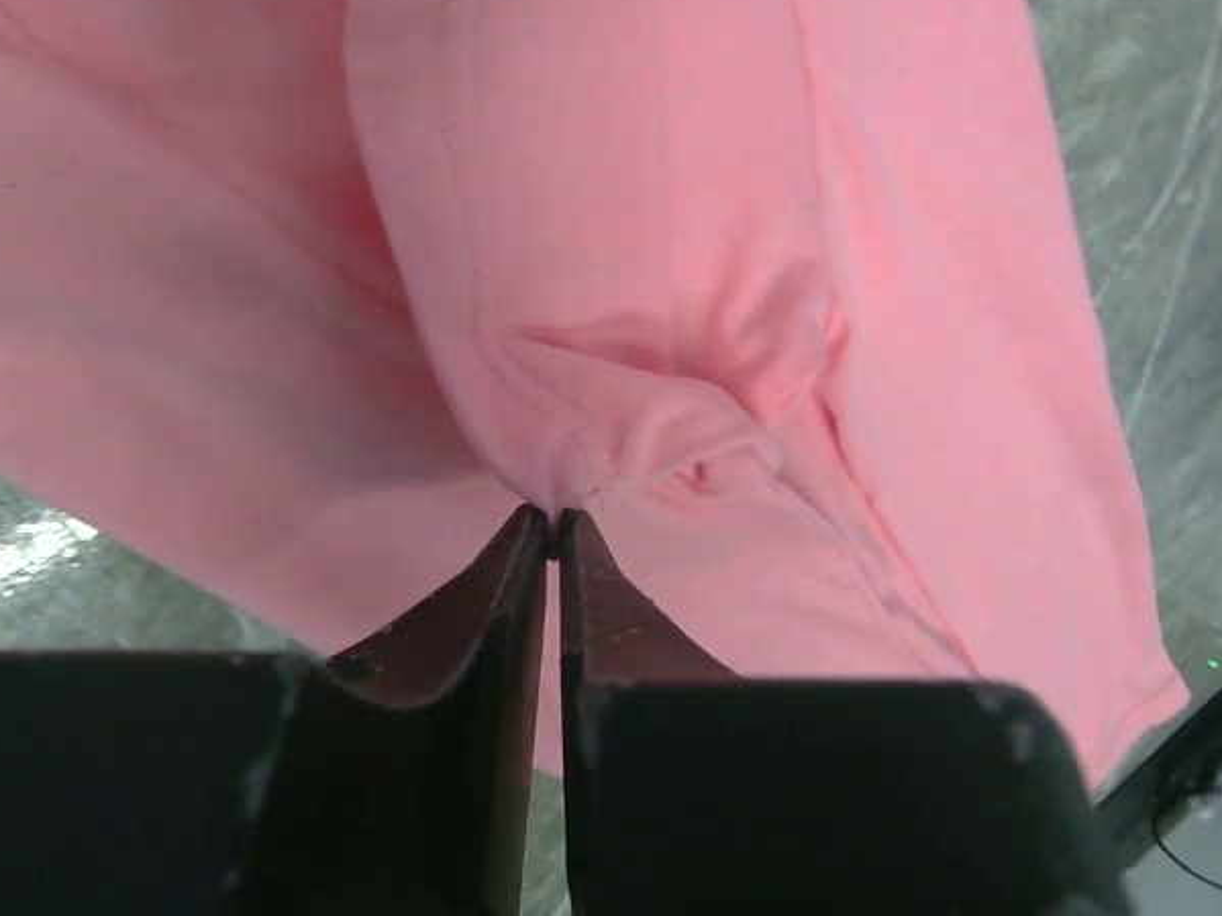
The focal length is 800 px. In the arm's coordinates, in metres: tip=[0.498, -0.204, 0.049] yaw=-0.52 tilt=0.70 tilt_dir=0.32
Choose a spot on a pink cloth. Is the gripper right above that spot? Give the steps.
Pink cloth: at (345, 243)
Spot straight below the gripper: (520, 495)
Gap right in the image: about -0.027 m
Gap up in the image: about 0.050 m
Image right, in the arm's axes = (cos(yaw), sin(yaw)) = (cos(-0.52), sin(-0.52)) = (0.868, -0.497)
Image up, in the arm's axes = (-sin(yaw), cos(yaw)) = (0.497, 0.868)
Move = gap right * image right + gap up * image up = -0.027 * (0.868, -0.497) + 0.050 * (0.497, 0.868) = (0.001, 0.057) m
Target = tip + move = (0.498, -0.204) + (0.001, 0.057) = (0.499, -0.147) m
Distance to move = sqrt(0.001^2 + 0.057^2) = 0.057 m
Lined up (within 0.02 m)? 0.057 >= 0.02, so no
